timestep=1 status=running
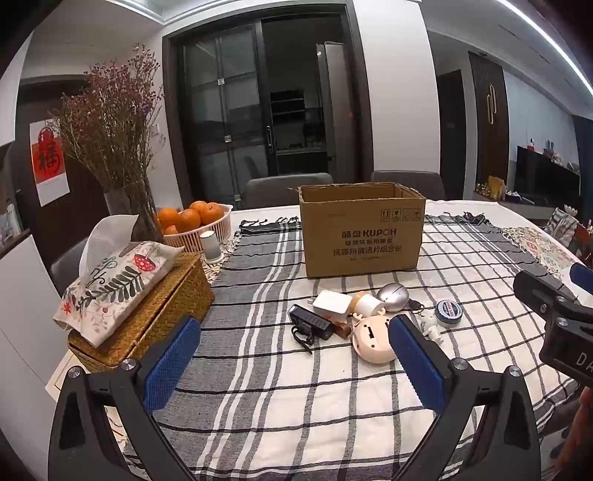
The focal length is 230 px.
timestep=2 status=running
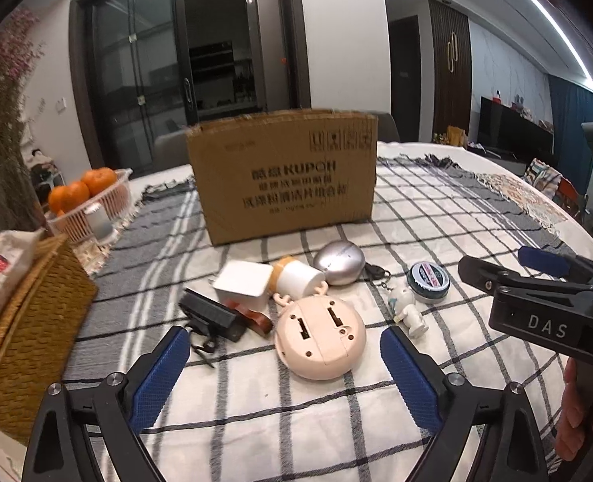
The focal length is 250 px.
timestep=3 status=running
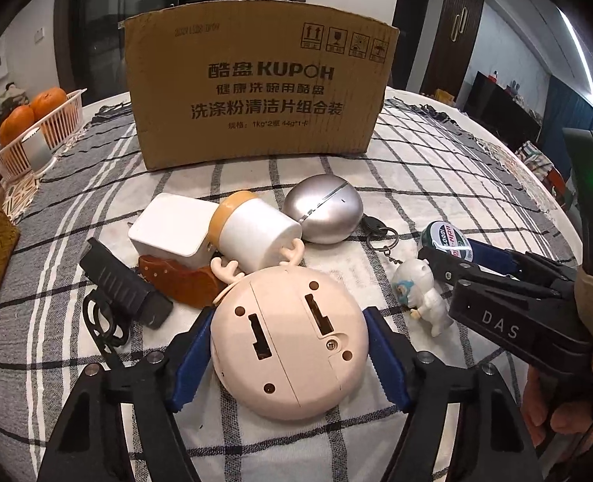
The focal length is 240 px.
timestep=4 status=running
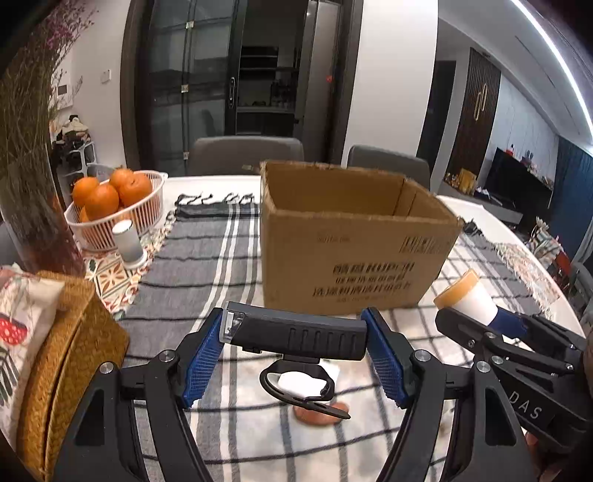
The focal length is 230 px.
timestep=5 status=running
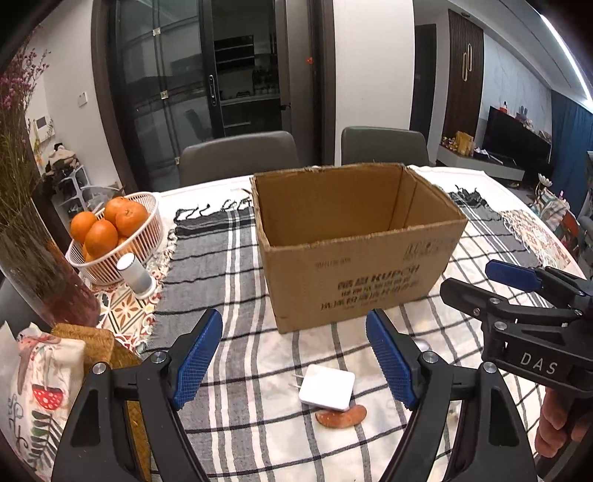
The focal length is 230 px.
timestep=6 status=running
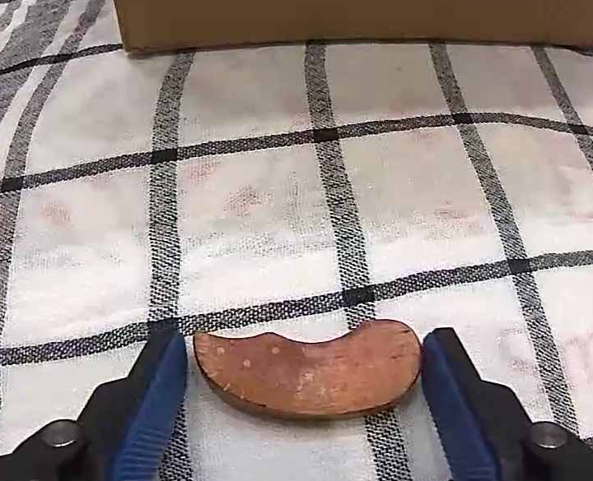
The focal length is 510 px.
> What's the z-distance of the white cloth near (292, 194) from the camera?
0.152 meters.
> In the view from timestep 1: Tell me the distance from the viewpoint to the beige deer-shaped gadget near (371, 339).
0.261 meters.
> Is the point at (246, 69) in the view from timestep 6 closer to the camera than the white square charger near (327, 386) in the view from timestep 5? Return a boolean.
True
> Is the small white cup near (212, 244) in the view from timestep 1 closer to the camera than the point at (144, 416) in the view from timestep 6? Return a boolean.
False
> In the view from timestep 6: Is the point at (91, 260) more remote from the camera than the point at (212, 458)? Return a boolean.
True
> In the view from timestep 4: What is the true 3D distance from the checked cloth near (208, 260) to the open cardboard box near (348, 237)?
0.241 meters.
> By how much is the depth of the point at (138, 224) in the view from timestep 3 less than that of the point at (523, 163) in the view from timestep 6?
0.038 meters.
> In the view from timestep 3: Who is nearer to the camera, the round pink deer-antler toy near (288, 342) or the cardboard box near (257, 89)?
The round pink deer-antler toy.
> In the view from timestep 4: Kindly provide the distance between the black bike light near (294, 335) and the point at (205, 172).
0.677 meters.
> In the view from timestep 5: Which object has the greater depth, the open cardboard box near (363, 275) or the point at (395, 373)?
The open cardboard box near (363, 275).
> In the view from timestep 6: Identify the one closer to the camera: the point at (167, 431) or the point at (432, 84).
The point at (167, 431).
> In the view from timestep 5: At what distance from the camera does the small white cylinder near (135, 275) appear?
0.300 meters.
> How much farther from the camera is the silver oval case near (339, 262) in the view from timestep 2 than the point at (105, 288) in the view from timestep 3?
0.150 meters.
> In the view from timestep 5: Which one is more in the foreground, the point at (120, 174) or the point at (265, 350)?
The point at (265, 350).
